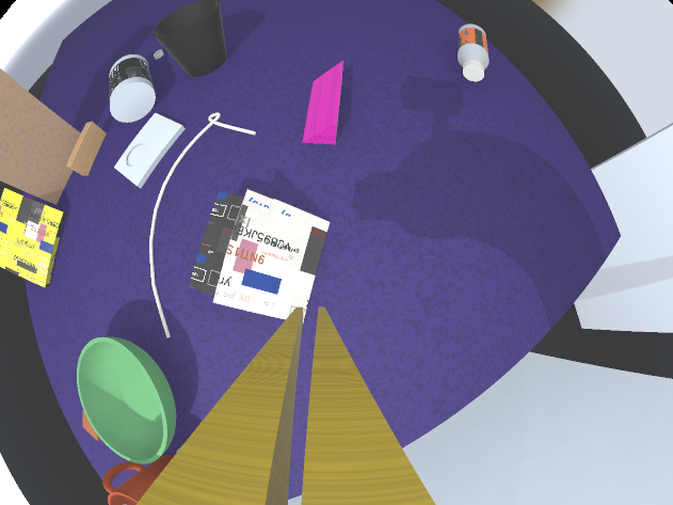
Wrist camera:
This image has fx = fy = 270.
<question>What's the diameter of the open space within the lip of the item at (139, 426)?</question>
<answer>5 inches</answer>
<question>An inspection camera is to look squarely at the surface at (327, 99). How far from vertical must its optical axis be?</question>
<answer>48 deg</answer>
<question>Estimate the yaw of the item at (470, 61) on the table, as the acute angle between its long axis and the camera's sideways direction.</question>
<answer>74 deg</answer>
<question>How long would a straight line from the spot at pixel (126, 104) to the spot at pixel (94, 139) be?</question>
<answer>3 inches</answer>
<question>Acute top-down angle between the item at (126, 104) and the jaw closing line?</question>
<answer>59 deg</answer>
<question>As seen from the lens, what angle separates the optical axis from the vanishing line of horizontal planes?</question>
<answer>79 deg</answer>
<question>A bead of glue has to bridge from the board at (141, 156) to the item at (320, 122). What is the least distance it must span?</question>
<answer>6 inches</answer>
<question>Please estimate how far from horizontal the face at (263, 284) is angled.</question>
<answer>31 deg</answer>
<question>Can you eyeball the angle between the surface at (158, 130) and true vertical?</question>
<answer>90 deg</answer>
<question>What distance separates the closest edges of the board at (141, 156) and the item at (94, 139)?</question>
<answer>3 inches</answer>
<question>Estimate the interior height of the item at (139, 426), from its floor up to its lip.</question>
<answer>2 inches</answer>
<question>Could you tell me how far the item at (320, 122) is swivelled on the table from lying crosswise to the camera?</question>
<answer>86 deg</answer>
